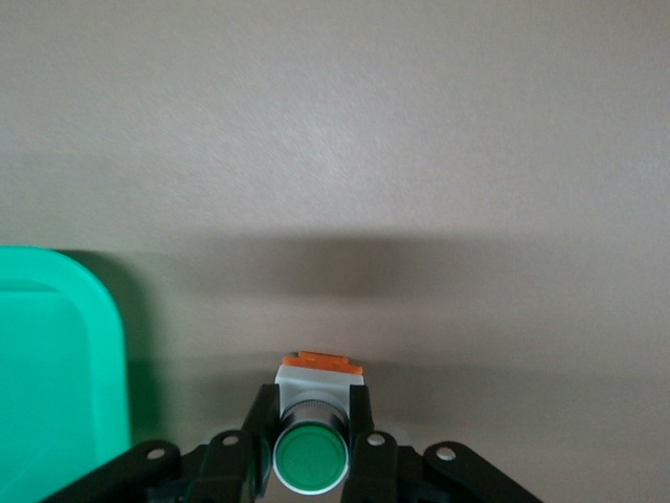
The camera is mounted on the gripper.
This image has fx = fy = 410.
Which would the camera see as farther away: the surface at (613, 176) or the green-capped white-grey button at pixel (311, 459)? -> The surface at (613, 176)
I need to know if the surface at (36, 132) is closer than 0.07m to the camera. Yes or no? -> No
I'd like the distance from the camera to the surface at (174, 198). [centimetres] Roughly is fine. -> Roughly 18cm
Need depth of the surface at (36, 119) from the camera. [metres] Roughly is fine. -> Roughly 0.18m
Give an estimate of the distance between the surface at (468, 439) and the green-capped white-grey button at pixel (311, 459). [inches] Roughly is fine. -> Roughly 4in
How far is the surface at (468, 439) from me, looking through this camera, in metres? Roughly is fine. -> Roughly 0.20m
